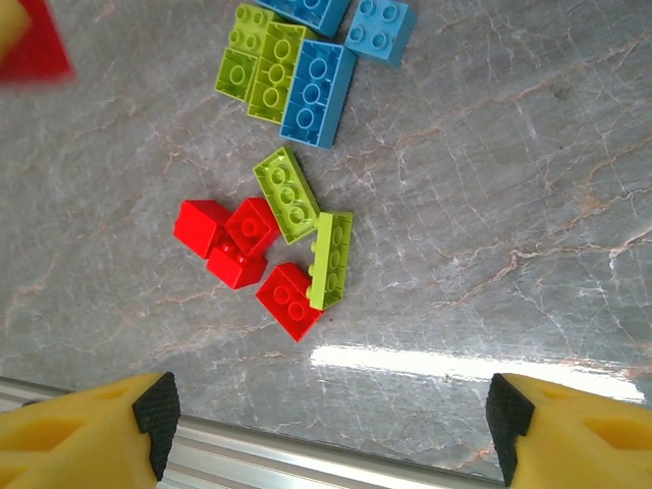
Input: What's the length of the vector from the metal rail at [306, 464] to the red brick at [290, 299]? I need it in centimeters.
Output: roughly 14 cm
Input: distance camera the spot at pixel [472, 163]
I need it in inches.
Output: roughly 9 in
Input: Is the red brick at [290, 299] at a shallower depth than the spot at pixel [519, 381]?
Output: no
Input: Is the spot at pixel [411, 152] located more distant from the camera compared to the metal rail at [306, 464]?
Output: no
